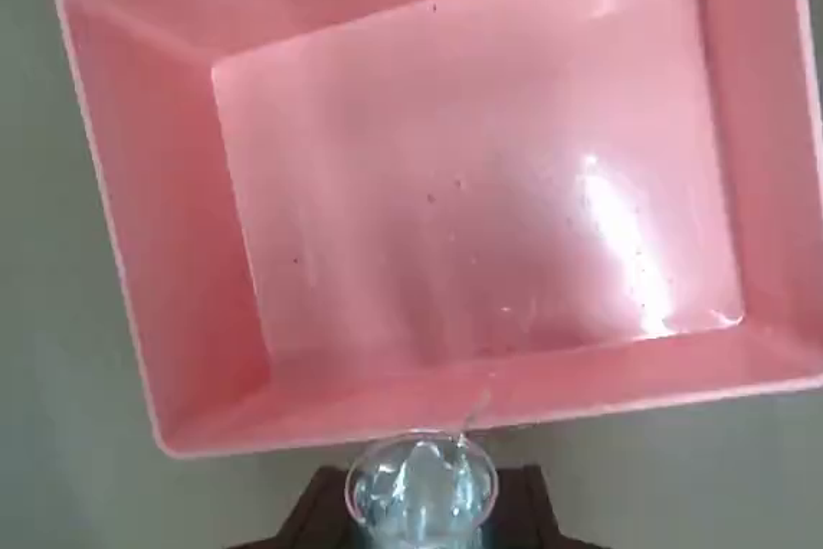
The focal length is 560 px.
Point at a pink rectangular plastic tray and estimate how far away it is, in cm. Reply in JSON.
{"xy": [410, 195], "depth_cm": 34.2}
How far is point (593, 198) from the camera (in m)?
0.32
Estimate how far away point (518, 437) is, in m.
0.35
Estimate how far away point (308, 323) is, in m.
0.36
